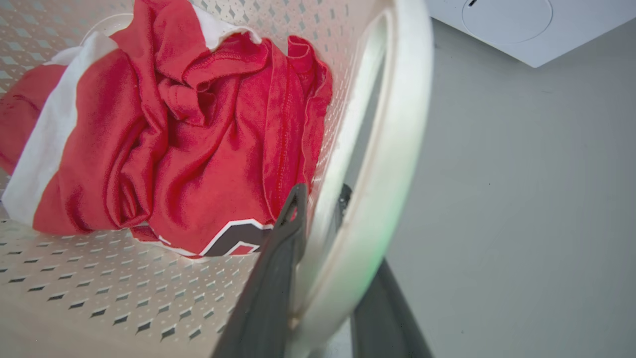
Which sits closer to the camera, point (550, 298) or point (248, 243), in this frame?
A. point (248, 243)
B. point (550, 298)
A. point (248, 243)
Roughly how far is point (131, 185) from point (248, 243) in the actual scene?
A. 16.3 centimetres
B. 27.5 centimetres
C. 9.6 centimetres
C. 9.6 centimetres
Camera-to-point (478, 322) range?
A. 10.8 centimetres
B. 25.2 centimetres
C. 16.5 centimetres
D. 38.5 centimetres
D. 38.5 centimetres
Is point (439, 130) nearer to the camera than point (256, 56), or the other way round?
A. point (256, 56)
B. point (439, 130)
A. point (256, 56)
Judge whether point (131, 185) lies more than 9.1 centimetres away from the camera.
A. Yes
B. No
A. Yes
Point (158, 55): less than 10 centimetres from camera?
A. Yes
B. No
B. No
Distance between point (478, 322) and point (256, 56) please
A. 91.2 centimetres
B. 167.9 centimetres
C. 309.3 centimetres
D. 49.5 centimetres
D. 49.5 centimetres
